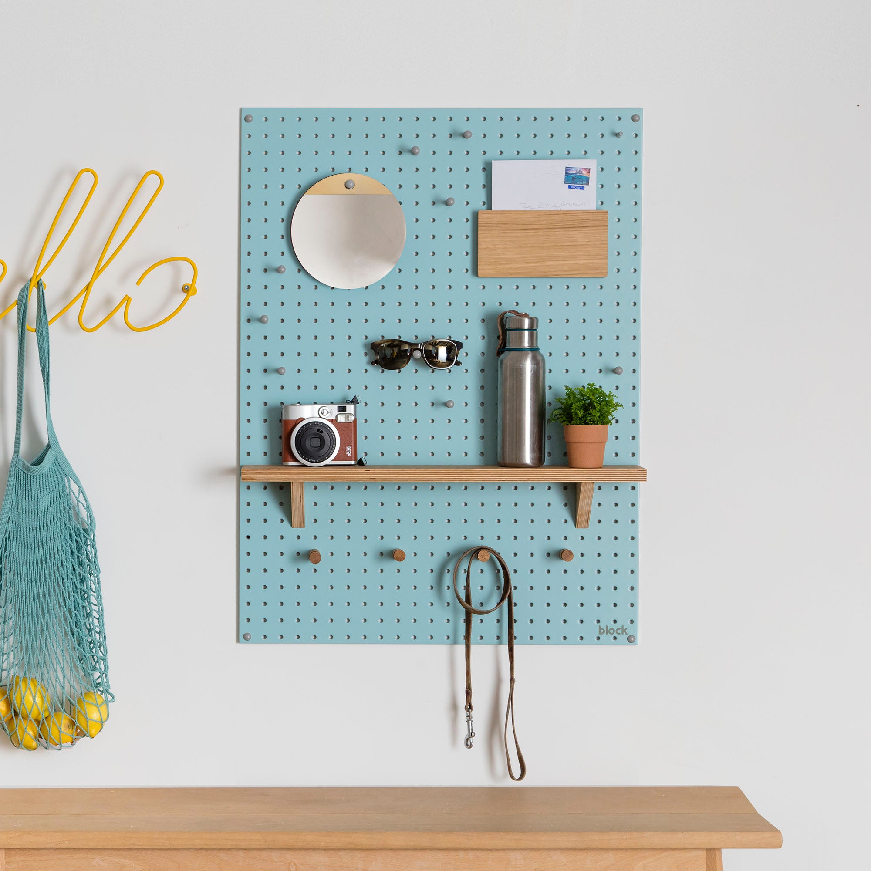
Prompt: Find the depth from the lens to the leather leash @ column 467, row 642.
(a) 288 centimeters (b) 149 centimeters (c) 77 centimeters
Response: (b) 149 centimeters

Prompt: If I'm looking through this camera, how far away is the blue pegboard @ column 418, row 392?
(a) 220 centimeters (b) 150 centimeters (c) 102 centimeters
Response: (b) 150 centimeters

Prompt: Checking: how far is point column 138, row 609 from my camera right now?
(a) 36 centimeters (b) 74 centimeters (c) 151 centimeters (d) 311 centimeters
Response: (c) 151 centimeters

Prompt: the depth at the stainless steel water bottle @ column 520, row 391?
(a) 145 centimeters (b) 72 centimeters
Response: (a) 145 centimeters

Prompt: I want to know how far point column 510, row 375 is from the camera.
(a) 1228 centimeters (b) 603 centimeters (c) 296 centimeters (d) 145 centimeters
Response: (d) 145 centimeters

